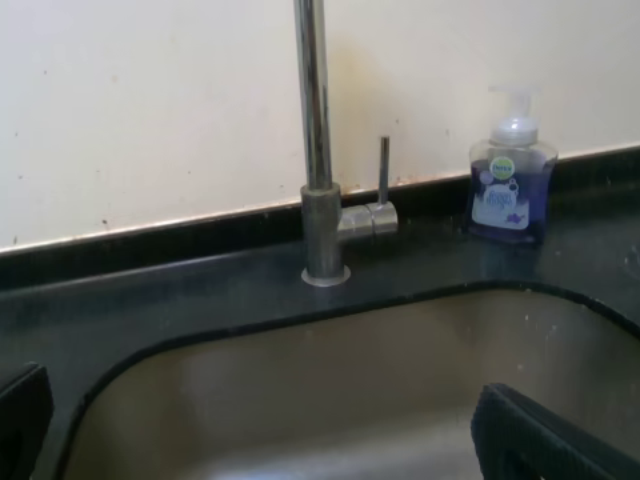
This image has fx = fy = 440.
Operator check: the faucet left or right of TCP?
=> right
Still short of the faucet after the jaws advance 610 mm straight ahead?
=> No
